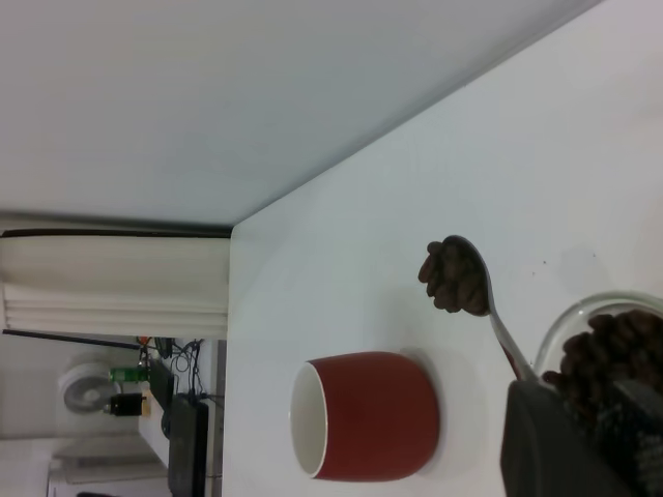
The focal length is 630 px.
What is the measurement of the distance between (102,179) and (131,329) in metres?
0.31

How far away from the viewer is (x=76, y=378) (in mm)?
2914

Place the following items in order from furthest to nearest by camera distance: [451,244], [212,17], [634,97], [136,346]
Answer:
[136,346]
[212,17]
[634,97]
[451,244]

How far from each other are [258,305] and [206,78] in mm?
447

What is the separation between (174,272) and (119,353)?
2.21m

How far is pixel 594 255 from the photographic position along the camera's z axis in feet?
1.06

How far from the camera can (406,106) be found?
0.50 meters

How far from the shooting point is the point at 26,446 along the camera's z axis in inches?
118.34

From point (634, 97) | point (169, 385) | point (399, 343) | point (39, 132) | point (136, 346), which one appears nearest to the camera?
point (634, 97)

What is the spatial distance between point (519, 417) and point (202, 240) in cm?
94.2

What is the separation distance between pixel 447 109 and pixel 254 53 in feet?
0.46

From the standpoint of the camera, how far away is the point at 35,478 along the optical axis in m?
3.02

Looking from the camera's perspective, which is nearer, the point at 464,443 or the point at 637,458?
the point at 637,458

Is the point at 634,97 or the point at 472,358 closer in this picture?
the point at 634,97

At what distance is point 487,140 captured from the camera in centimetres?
41.0

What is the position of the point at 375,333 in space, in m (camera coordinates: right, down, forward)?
(0.042, 0.068, 0.541)

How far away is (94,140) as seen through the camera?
2.068 ft

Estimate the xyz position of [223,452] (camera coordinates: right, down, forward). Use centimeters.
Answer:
(-16.4, 31.7, 101.0)

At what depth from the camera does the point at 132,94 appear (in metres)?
0.51

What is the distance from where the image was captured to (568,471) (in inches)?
3.57

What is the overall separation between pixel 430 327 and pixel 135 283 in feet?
2.09

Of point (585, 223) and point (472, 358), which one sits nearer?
point (585, 223)

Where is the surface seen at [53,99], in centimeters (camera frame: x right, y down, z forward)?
(-22.8, -13.0, 53.3)
